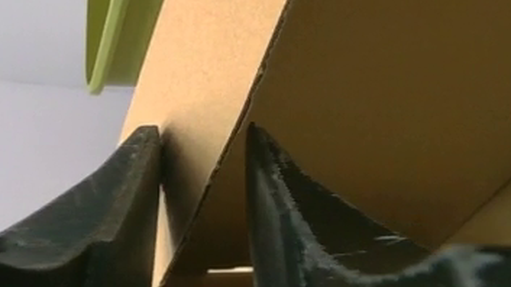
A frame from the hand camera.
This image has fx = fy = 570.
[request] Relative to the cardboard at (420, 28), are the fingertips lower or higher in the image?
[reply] lower
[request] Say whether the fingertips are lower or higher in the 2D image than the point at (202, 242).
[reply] higher
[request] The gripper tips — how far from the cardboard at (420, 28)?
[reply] 7.4 cm
